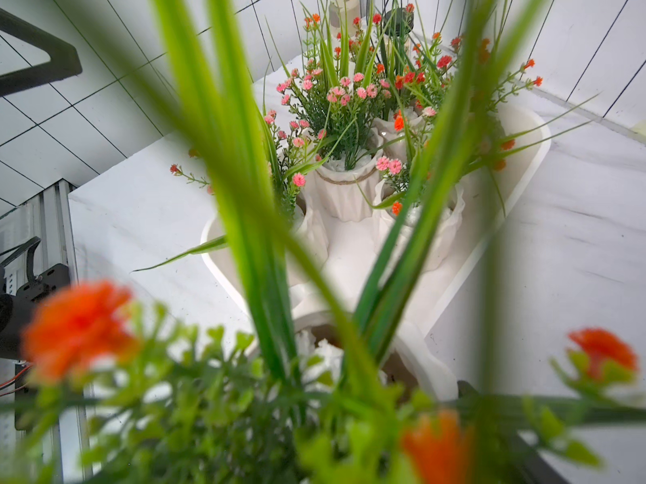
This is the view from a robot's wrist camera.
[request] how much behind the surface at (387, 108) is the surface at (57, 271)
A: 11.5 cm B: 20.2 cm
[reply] A
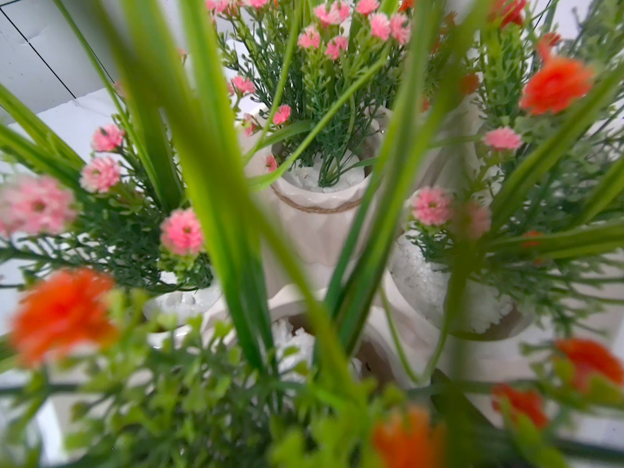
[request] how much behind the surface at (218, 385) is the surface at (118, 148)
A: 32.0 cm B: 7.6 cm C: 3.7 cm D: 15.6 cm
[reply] C
